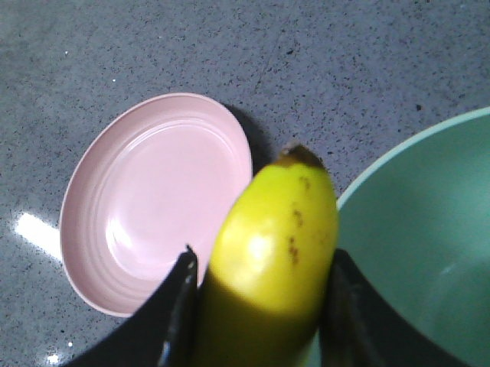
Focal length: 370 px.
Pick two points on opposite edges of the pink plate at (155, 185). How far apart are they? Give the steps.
Actual size ≈ 19.0 cm
Edge pixels: (97, 309), (201, 95)
Size in pixels = √((201 − 97)² + (309 − 95)²) = 238 px
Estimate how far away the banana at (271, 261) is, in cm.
9.4
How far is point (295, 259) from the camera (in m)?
0.090
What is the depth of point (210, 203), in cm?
30.5
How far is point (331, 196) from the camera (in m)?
0.101
